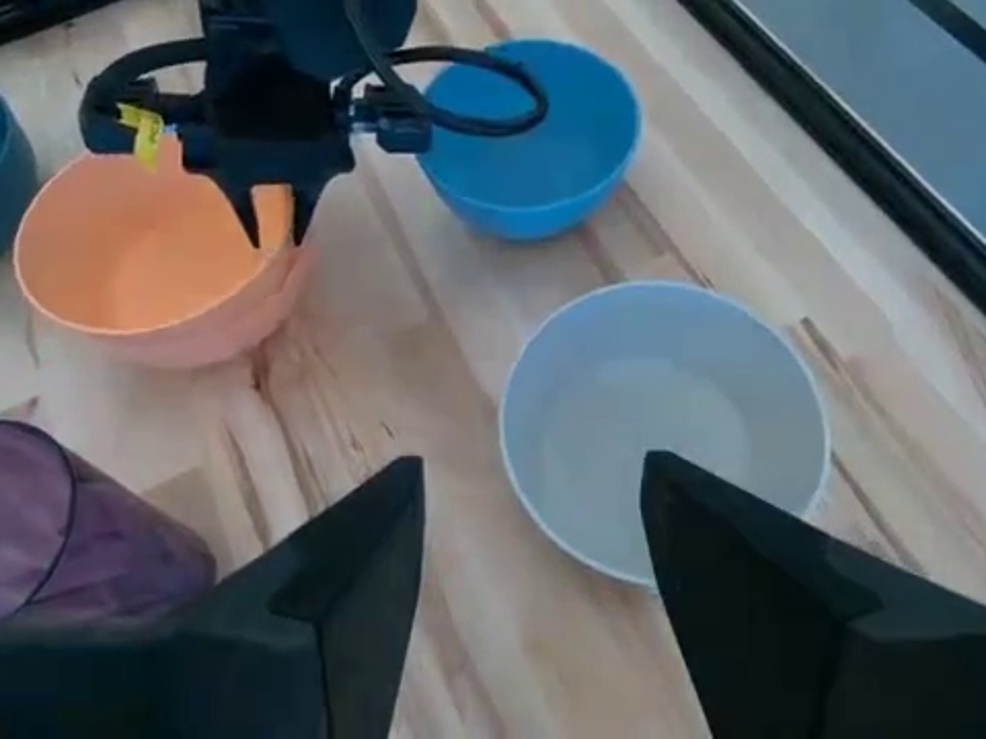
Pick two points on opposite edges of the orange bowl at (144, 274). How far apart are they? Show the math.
Actual span ≈ 17.4 cm
Opposite edges: (37, 199), (291, 309)
Span in the image = sqrt((291 - 37)^2 + (309 - 199)^2) = 277 px
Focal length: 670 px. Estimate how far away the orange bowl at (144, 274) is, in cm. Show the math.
Distance = focal length * actual span / span in the image = 670 * 17.4 / 277 = 42.1 cm
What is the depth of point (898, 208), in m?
0.45
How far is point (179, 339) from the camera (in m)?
0.38
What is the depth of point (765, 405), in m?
0.38
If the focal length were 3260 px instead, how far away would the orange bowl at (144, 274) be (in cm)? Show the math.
Distance = focal length * actual span / span in the image = 3260 * 17.4 / 277 = 204.8 cm
